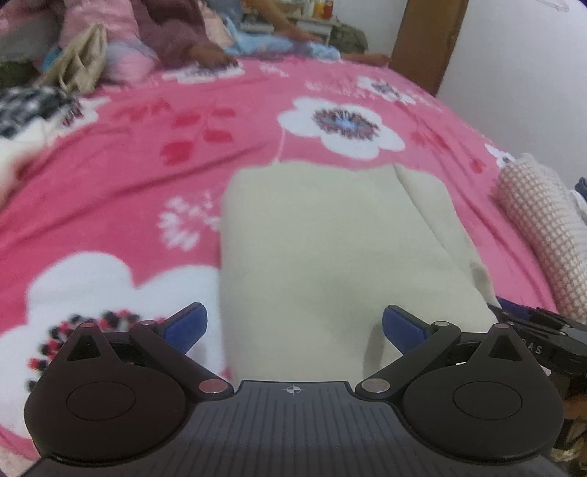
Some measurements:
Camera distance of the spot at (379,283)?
16.0 cm
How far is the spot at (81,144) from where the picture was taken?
30.2 cm
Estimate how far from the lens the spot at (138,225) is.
22.3 cm
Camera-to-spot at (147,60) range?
52.6 cm
